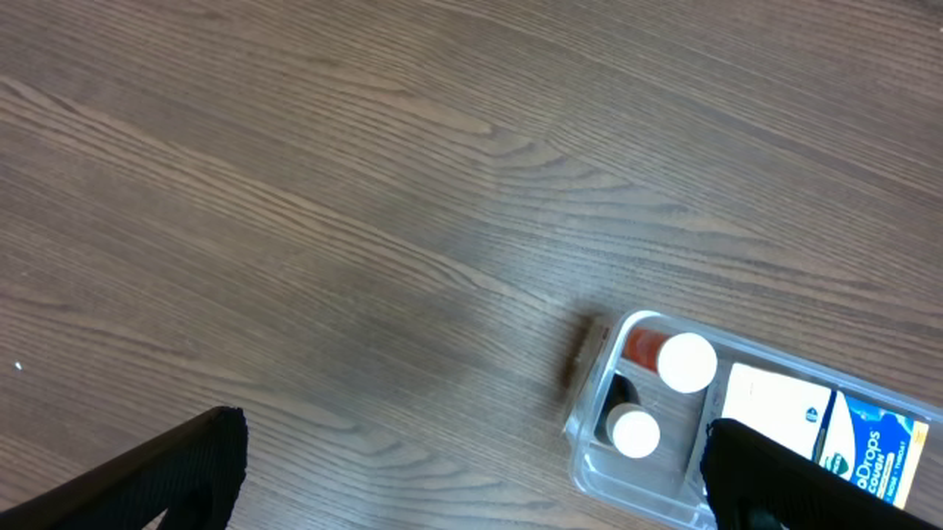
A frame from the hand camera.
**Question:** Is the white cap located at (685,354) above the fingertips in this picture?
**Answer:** Yep.

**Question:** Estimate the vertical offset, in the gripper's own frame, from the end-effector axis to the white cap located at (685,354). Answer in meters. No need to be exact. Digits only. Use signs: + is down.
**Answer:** 0.10

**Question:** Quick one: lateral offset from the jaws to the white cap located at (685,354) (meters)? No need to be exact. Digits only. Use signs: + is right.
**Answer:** 0.12

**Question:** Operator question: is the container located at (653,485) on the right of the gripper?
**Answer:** Yep.

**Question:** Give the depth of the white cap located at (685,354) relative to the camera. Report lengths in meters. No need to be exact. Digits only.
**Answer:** 0.28

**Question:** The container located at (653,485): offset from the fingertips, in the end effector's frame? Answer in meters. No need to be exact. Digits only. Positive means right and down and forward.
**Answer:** (0.16, 0.28, 0.22)

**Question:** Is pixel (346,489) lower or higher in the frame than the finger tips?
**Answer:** Lower.

